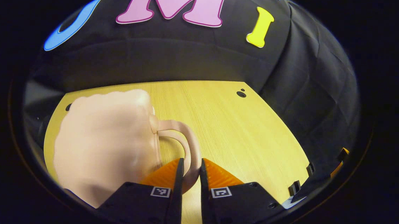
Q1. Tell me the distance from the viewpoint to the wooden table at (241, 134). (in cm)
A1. 36.4

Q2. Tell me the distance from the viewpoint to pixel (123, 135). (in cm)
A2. 15.9

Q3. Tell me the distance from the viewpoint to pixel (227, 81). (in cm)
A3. 61.5

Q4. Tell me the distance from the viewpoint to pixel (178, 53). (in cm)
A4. 37.6

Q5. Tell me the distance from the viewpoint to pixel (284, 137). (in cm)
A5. 37.2

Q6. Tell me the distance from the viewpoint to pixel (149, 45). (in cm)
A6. 30.6

